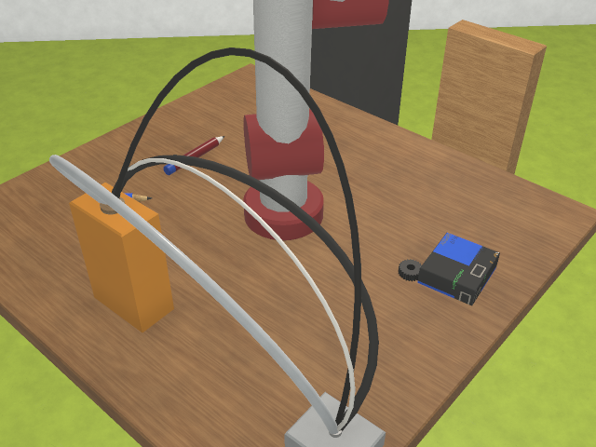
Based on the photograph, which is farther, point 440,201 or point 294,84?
point 440,201

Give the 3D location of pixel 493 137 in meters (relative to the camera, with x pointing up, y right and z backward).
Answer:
(0.314, 0.710, -2.461)

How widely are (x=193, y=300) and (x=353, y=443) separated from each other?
28.8 cm

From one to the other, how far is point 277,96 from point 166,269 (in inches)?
9.60

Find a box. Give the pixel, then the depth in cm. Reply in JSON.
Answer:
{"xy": [458, 268], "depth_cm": 85.3}

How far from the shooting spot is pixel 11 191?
102.2 centimetres

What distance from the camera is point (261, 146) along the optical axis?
852 mm

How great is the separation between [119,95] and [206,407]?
8.789 ft

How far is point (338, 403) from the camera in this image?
0.698 meters

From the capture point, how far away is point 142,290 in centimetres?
77.1

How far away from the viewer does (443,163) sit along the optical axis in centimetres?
108.2

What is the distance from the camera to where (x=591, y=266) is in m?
2.276

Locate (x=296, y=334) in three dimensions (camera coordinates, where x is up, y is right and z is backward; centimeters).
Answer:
(-13.2, -0.2, -80.4)

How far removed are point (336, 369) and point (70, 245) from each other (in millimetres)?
414

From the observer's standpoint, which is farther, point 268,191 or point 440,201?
point 440,201

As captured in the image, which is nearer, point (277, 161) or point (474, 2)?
point (277, 161)

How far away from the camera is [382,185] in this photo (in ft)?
3.396

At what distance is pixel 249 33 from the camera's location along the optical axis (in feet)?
12.114
